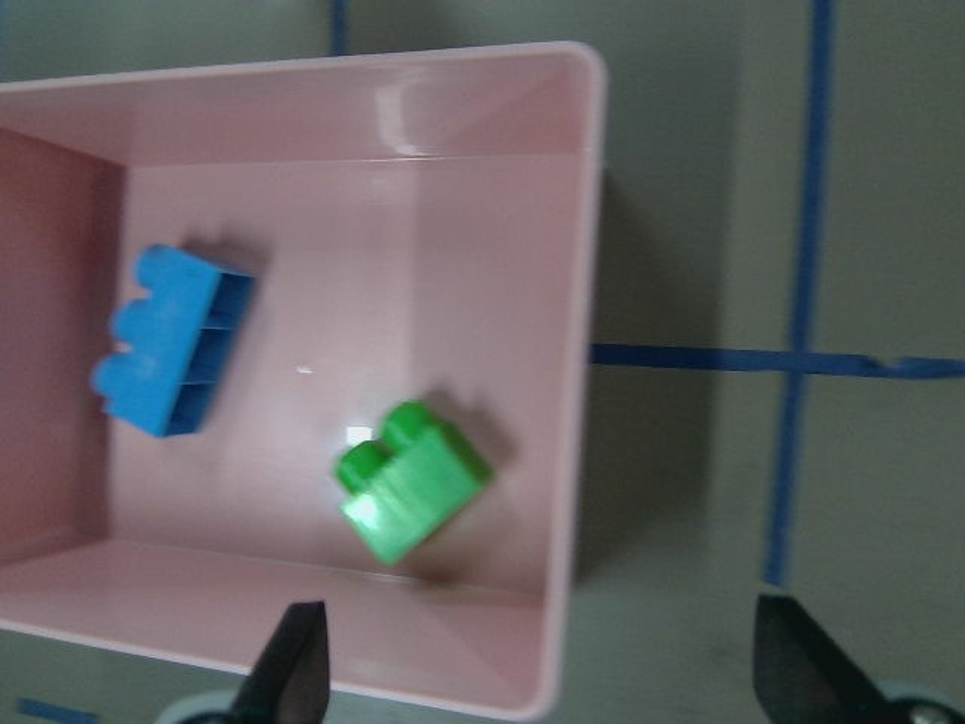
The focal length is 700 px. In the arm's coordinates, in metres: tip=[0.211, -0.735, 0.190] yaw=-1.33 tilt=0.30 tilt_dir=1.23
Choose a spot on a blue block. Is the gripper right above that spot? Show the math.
Blue block: at (156, 385)
Going straight down, the gripper lands at: (609, 502)
Gap right in the picture ≈ -0.229 m
Gap up in the picture ≈ 0.061 m
Picture right, in the arm's axes = (cos(yaw), sin(yaw)) = (cos(-1.33), sin(-1.33)) = (0.238, -0.971)
Picture up, in the arm's axes = (-sin(yaw), cos(yaw)) = (0.971, 0.238)
Move = gap right × picture right + gap up × picture up = -0.229 × (0.238, -0.971) + 0.061 × (0.971, 0.238) = (0.005, 0.237) m
Target = tip + move = (0.211, -0.735) + (0.005, 0.237) = (0.216, -0.498) m
Length of the move = √(0.005² + 0.237²) = 0.237 m
Lined up (within 0.02 m)? 0.237 ≥ 0.02, so no
